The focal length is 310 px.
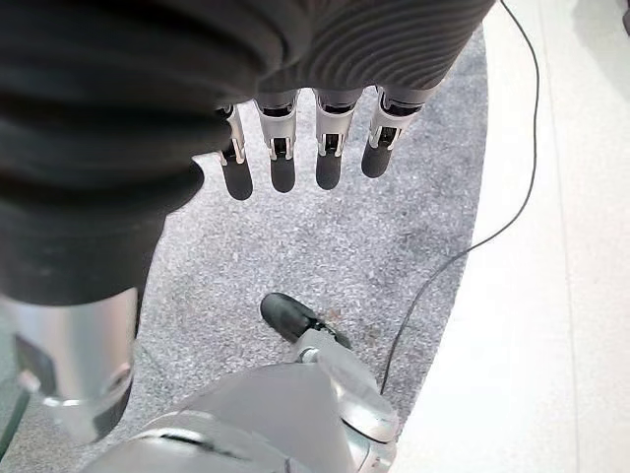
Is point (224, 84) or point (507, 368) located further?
point (507, 368)

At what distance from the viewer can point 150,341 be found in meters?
0.615

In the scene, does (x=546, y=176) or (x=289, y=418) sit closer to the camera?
(x=289, y=418)

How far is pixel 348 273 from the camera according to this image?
66.0 cm

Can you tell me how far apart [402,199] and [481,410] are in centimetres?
44.9

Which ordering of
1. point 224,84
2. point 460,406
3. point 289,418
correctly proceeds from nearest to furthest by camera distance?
point 224,84, point 289,418, point 460,406

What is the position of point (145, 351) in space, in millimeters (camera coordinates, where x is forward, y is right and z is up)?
(610, -305, -189)

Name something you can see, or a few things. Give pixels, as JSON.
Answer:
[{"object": "grey carpet", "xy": [324, 246]}]

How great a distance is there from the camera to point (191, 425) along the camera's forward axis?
0.380ft

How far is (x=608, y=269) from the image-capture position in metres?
0.684

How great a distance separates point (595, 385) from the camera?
62.0 cm

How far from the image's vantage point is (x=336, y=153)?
171 mm

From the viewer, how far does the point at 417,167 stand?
728mm

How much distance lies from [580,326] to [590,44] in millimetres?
791

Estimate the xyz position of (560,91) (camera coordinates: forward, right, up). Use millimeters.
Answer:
(803, 666, 420)

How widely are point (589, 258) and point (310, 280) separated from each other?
24.20 inches

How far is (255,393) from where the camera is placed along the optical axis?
15.5cm

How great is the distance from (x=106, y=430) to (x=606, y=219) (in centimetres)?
98.8
